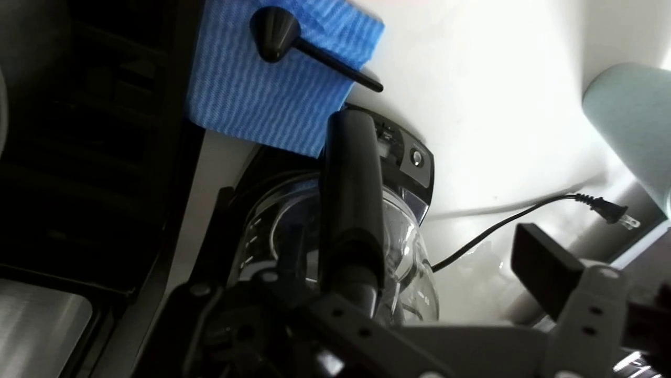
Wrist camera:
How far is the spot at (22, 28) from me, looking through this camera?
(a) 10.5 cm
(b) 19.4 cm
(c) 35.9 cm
(b) 19.4 cm
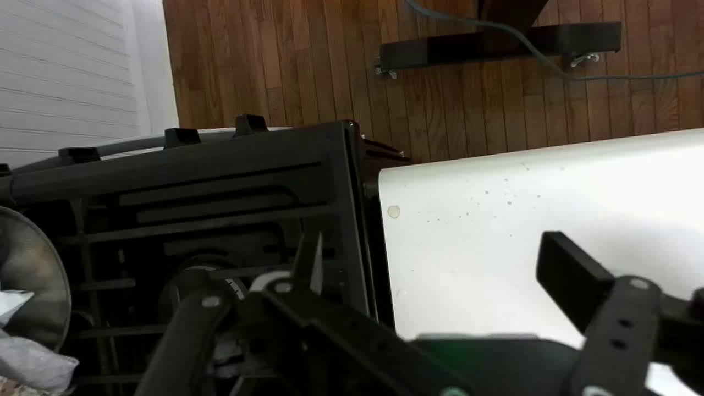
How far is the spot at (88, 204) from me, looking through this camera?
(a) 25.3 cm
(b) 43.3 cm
(b) 43.3 cm
